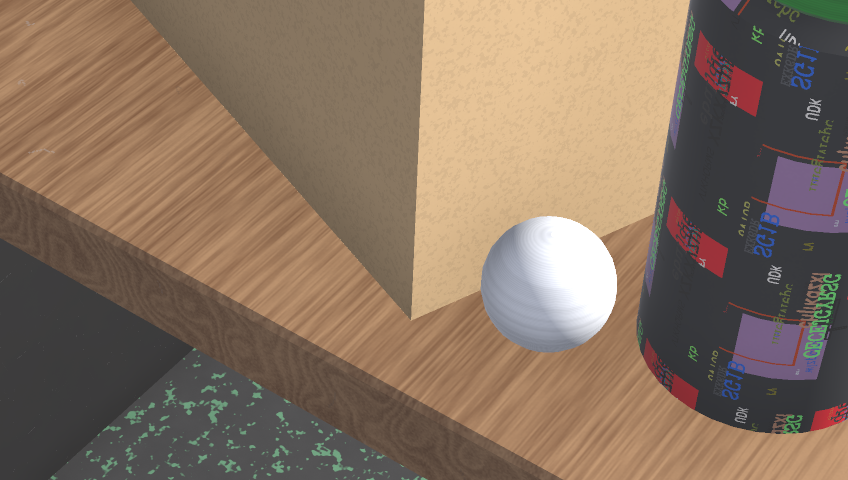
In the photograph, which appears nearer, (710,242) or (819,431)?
(710,242)

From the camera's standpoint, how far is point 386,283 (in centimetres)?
51.6

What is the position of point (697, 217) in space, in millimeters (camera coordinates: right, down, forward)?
(68, -6, 444)

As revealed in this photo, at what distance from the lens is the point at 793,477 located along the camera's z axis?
0.473 m

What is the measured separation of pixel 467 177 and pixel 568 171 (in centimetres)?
3.8

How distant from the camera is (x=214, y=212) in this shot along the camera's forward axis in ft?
1.775

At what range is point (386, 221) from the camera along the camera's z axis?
0.501 m

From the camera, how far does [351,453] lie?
147.9 centimetres

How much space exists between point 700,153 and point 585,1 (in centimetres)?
6.0

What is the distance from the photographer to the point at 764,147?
41.5 cm

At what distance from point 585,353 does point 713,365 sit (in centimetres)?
4.7

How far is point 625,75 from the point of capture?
497 millimetres

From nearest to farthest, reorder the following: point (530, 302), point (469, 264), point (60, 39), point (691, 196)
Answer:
point (691, 196) < point (530, 302) < point (469, 264) < point (60, 39)

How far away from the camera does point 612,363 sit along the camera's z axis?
501 millimetres

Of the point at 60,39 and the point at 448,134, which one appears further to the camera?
the point at 60,39

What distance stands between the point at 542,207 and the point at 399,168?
0.053 metres

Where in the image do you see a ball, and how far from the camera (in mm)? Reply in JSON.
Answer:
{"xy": [548, 284], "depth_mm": 478}

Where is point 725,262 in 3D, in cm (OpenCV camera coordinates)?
(7.5, 0.6, 44.4)
